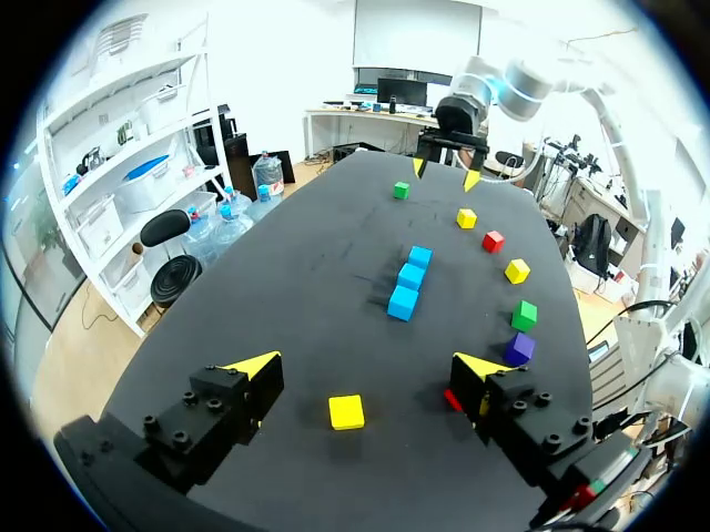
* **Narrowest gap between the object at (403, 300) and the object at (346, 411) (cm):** 12.0
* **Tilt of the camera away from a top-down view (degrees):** 46
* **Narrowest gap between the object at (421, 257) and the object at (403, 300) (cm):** 5.5
